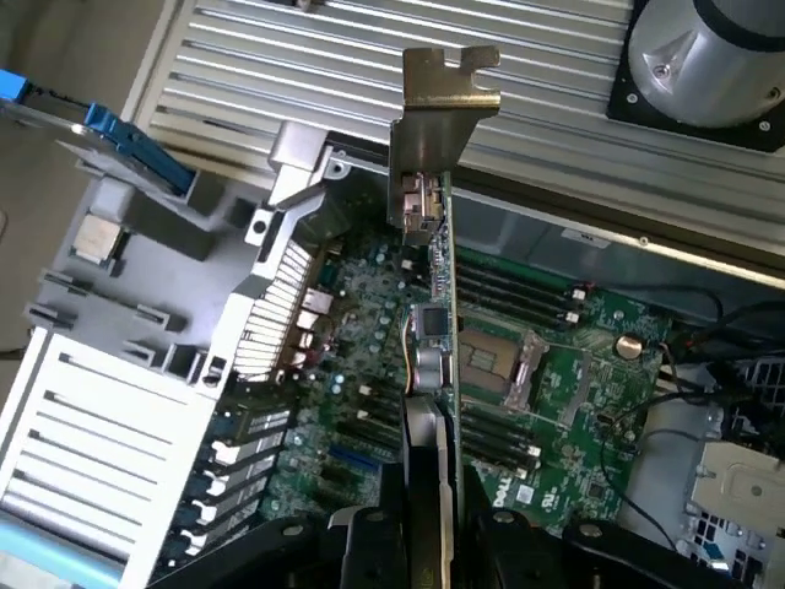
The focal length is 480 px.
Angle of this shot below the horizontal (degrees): 79
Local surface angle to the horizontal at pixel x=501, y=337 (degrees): 7
